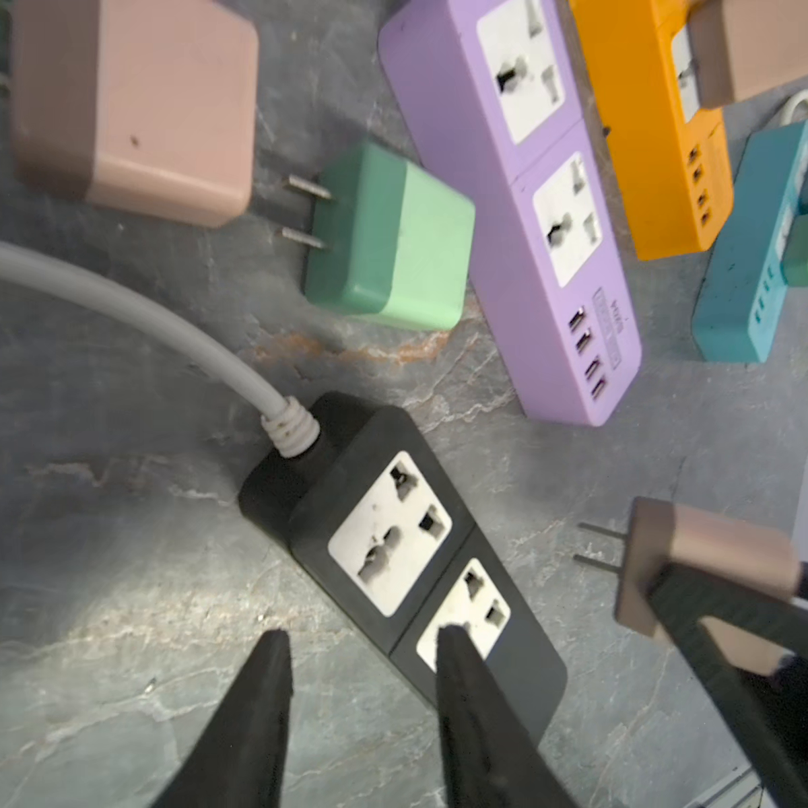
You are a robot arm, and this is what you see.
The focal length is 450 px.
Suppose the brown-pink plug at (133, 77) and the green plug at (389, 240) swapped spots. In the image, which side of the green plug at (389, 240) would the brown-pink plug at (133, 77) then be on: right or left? right
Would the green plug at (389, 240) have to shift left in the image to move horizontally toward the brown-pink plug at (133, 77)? yes
